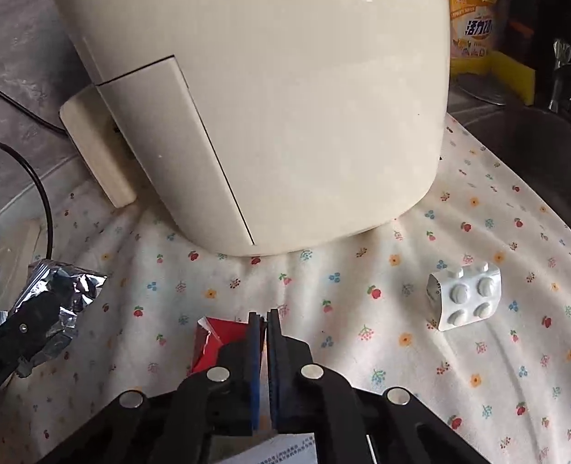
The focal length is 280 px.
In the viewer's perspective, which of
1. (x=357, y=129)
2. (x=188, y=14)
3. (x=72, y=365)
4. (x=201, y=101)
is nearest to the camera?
(x=188, y=14)

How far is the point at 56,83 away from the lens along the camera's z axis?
8.43 inches

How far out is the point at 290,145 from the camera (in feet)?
0.381

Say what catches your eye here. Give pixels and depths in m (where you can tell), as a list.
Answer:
- dark sink (544, 170)
- cream air fryer (260, 83): 0.093 m
- yellow detergent bottle (473, 24)
- red paper scrap (216, 340)
- white pill blister pack (466, 296): 0.123 m

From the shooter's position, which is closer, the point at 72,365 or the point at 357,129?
the point at 357,129

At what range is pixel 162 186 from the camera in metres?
0.146

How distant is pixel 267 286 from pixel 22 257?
281mm

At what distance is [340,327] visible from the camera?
0.143 metres

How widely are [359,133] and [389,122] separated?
1.7 centimetres

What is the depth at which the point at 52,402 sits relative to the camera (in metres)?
0.130

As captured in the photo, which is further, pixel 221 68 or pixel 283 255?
pixel 283 255

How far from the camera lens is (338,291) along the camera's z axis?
15.8cm

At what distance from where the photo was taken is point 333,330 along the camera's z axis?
14.3 cm

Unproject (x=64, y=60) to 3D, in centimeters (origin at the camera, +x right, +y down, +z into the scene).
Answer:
(-24.5, -20.5, 20.2)

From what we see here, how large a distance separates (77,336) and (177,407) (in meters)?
0.179

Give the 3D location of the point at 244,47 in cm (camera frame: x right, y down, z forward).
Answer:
(-1.2, -6.4, 8.1)

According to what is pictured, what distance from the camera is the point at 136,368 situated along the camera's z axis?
14.2cm

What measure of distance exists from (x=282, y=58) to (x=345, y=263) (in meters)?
0.119
